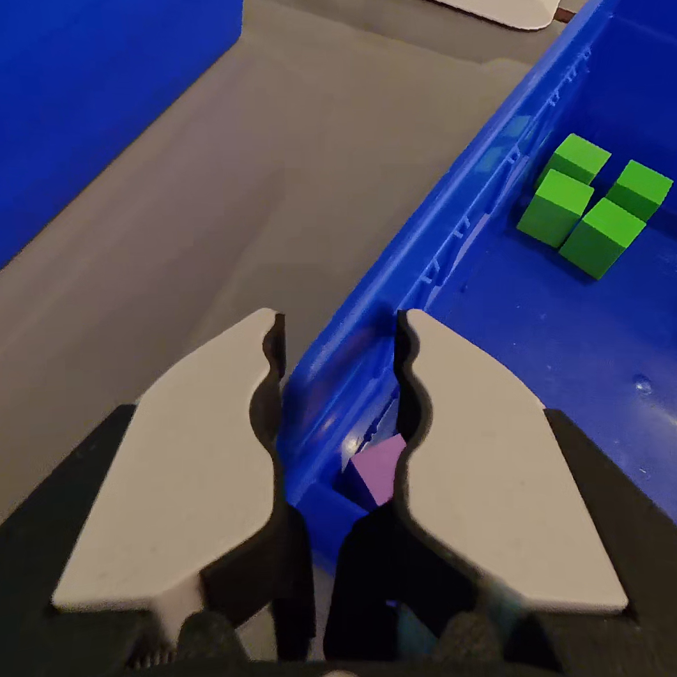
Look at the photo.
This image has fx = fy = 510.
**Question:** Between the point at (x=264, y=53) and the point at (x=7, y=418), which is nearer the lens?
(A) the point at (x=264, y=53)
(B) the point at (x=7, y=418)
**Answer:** (B) the point at (x=7, y=418)

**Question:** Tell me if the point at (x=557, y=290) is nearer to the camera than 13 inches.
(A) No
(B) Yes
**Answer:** (B) Yes

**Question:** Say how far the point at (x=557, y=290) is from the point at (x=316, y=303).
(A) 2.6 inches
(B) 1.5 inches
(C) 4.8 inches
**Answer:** (C) 4.8 inches

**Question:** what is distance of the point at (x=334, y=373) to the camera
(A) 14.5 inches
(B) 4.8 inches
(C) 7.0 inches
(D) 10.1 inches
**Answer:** (B) 4.8 inches

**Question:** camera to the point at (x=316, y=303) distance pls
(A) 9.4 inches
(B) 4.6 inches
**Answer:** (A) 9.4 inches

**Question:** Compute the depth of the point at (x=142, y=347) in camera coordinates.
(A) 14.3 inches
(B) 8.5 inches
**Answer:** (B) 8.5 inches

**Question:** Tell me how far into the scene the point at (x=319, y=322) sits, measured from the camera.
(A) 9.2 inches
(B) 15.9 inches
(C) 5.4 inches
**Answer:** (A) 9.2 inches

